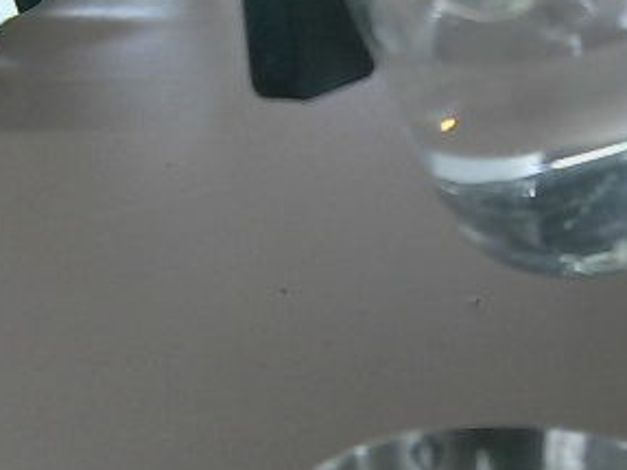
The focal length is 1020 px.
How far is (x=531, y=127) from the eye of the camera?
0.350ft

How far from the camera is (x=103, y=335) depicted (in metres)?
0.491

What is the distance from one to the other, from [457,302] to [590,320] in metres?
0.062

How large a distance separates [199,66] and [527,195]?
0.672 meters

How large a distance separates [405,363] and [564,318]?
7.4 cm

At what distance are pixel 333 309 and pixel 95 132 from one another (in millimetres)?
284

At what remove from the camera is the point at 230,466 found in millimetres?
399

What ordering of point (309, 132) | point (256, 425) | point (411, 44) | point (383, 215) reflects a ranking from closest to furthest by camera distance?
point (411, 44) → point (256, 425) → point (383, 215) → point (309, 132)

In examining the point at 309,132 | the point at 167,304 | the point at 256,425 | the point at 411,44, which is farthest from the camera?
the point at 309,132

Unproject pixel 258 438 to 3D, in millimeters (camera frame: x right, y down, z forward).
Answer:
(-22, 82, 409)

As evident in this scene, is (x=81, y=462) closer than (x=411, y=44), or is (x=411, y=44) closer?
(x=411, y=44)

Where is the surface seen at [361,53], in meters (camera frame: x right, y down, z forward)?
(0.006, -0.022, 0.127)

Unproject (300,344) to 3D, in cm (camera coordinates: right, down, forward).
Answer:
(-0.6, 4.9, 45.7)

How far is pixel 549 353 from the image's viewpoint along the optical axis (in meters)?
0.419

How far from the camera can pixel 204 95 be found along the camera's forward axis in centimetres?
71.4

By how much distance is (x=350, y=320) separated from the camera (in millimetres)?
465

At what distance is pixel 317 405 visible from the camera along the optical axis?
419 millimetres

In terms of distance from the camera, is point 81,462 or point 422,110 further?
point 81,462

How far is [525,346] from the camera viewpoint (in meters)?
0.426

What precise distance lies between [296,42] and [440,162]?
0.075ft

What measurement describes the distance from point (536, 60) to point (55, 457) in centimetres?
36.2

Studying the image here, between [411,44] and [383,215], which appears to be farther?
[383,215]

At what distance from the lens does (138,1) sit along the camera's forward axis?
3.006ft
